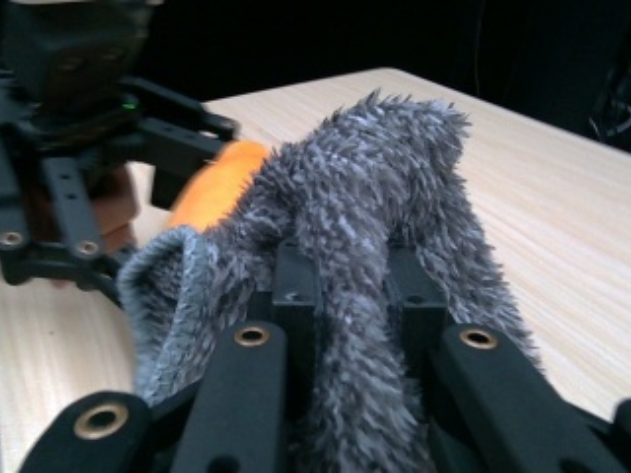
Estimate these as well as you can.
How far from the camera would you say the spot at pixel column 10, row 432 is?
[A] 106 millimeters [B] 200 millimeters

B

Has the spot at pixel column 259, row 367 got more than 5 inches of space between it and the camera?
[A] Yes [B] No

B

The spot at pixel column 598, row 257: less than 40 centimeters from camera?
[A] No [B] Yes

B

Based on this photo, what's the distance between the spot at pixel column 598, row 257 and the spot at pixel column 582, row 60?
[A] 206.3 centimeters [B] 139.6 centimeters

B

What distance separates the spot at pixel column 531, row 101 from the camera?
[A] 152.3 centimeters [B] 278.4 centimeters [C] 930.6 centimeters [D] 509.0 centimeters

A

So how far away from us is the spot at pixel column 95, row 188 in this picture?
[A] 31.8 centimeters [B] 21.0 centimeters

B

